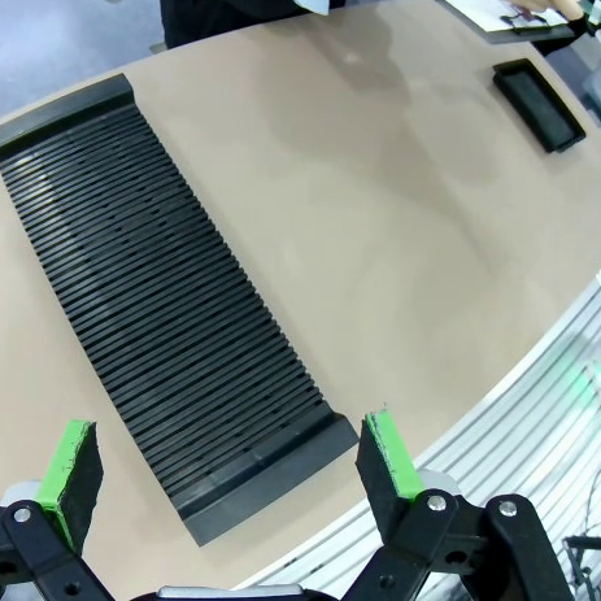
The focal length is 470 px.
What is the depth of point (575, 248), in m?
0.60
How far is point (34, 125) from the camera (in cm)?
47.2
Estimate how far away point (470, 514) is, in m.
0.09
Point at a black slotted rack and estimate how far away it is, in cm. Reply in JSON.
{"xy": [161, 330], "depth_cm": 44.8}
